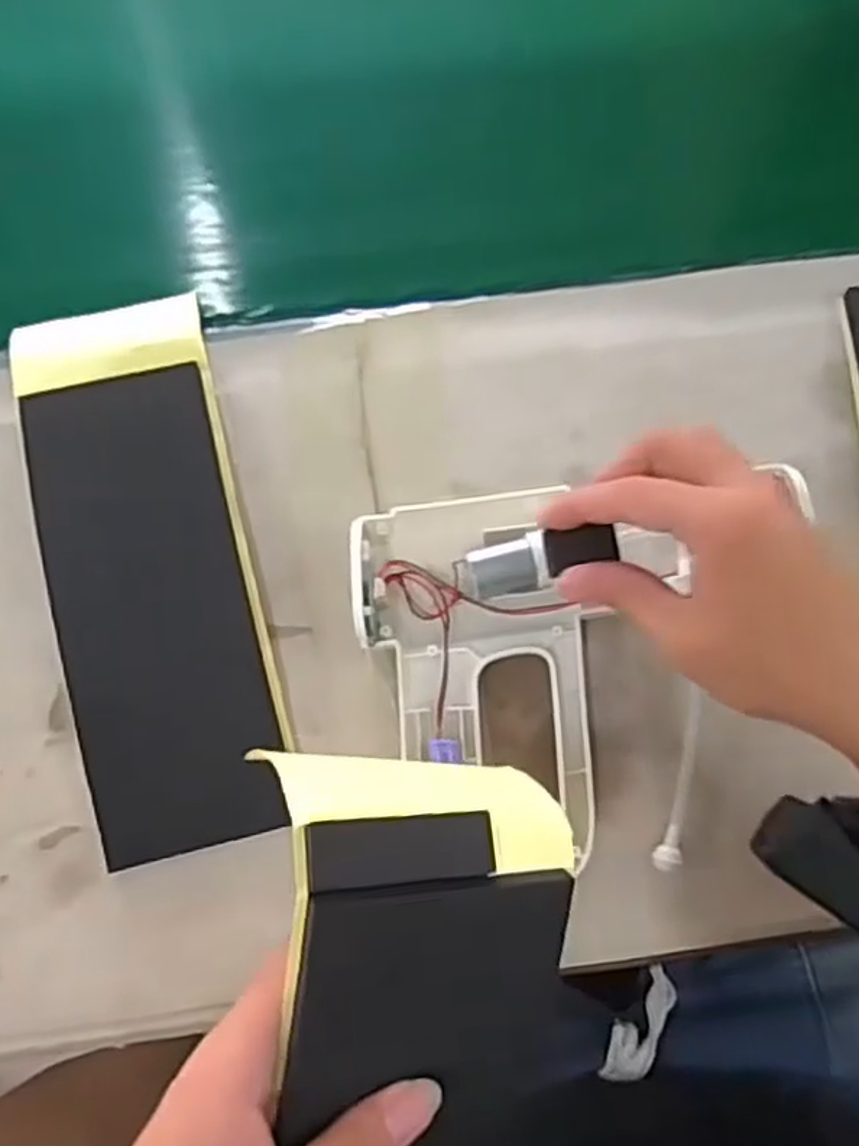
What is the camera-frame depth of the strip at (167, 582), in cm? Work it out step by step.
Opposite edges: (90, 315), (207, 848)
Real span parallel to the image plane ≈ 26.7 cm
Span in pixels = √((207 - 90)² + (848 - 315)²) = 546 px
Focal length ≈ 920 px
Distance = focal length × real span / span in pixels = 920 × 26.7 / 546 = 45.0 cm
